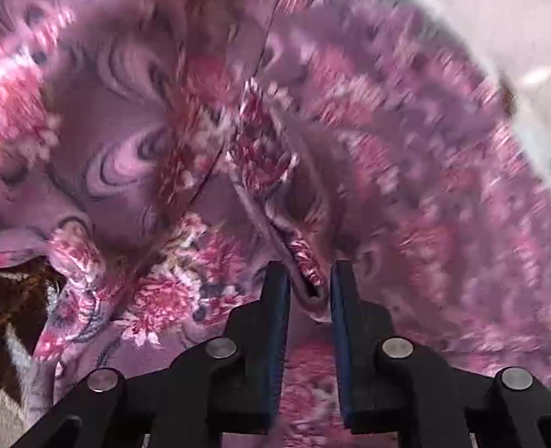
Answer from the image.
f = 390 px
Checking: how far is pixel (x=219, y=322) from my camera right now? Answer in m.
0.145 metres

camera-to-pixel (x=492, y=54) minus camera-to-pixel (x=195, y=258)? Answer in m.
0.292 metres

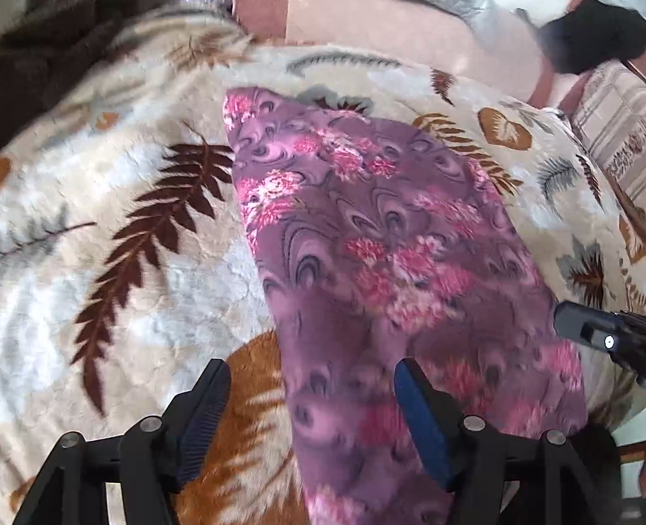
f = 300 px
Checking: how far is pixel (x=115, y=247) from my camera right now? Answer in m.
0.154 metres

camera-to-pixel (x=380, y=106) minus camera-to-pixel (x=116, y=239)? Answer in m.
0.133 metres

